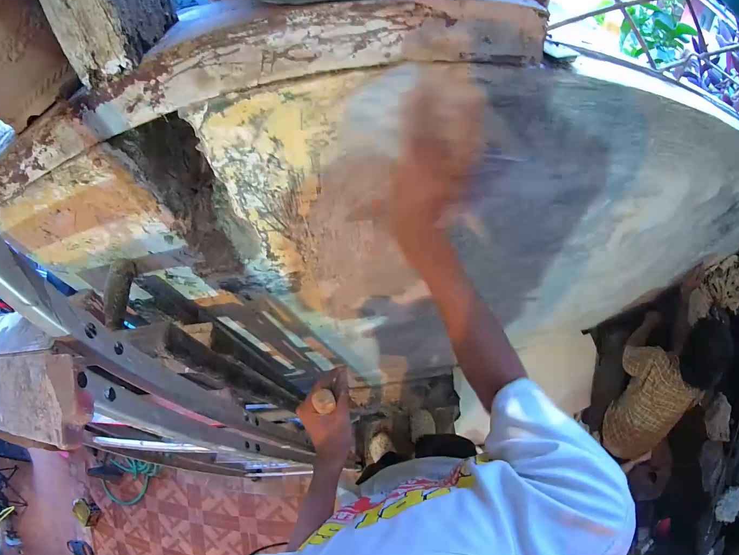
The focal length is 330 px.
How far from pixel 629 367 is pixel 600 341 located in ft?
1.158

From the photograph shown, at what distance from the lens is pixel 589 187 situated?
424 millimetres

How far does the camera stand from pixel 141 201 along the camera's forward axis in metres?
0.301

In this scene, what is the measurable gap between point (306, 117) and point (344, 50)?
0.073 metres

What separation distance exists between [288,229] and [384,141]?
0.182 metres

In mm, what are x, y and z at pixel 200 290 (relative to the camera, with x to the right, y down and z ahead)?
(-289, 22, 519)

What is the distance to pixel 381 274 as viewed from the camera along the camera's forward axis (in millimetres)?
569

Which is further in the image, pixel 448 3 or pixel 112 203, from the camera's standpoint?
pixel 112 203

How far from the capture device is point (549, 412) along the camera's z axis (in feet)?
0.964

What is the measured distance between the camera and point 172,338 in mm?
345

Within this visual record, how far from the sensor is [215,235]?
0.417 m

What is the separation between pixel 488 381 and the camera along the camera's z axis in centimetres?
38.7

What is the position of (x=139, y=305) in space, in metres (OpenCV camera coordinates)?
(-0.363, 0.045, 0.430)

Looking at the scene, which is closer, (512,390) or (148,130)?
(148,130)

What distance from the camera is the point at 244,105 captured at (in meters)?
0.233

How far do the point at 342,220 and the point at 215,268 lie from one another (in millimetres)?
218

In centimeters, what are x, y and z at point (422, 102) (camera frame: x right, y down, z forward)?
(4.7, -15.3, 26.0)

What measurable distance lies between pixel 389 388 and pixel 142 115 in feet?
5.491

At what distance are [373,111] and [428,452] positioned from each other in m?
1.318

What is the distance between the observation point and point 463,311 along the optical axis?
1.230ft

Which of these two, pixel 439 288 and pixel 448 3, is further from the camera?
pixel 439 288

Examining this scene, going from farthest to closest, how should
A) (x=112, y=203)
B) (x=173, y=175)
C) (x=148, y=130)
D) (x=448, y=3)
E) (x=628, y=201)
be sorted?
(x=628, y=201), (x=173, y=175), (x=112, y=203), (x=148, y=130), (x=448, y=3)

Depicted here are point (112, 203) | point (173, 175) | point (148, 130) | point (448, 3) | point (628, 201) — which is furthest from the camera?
point (628, 201)
